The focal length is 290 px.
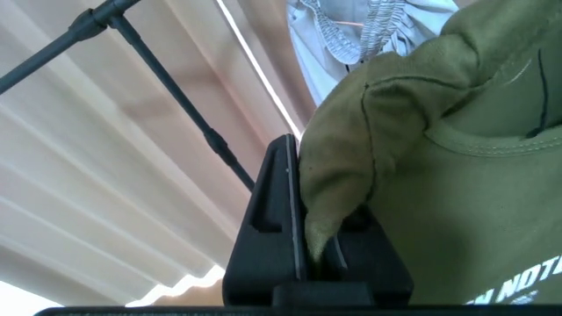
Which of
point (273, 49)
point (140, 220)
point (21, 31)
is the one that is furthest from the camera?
point (140, 220)

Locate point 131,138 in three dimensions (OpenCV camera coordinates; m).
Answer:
(-0.438, -0.060, 0.845)

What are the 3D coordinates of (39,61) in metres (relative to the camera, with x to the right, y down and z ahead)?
(-0.461, -0.189, 0.541)

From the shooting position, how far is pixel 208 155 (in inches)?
37.46

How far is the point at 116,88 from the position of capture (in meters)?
0.75

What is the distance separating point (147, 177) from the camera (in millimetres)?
947

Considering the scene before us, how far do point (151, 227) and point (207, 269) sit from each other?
1.307 feet

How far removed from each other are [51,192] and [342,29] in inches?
38.06

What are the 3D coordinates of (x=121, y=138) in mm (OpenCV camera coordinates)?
(-462, -60, 835)

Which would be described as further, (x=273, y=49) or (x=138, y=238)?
(x=138, y=238)

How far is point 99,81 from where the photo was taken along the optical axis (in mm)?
721

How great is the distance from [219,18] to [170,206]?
26.97 inches

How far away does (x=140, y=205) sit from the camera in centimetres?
101.1

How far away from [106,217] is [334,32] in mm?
976

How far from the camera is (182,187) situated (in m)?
1.01

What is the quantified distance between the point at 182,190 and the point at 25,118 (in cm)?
48.1

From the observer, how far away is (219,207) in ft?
3.63

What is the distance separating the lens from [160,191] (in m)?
1.00

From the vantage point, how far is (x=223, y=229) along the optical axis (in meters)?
1.20

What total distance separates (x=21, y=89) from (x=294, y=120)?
712 mm

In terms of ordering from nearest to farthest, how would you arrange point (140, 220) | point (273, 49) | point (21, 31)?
point (21, 31) < point (273, 49) < point (140, 220)

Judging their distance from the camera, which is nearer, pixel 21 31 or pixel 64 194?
pixel 21 31

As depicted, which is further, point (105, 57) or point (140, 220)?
point (140, 220)
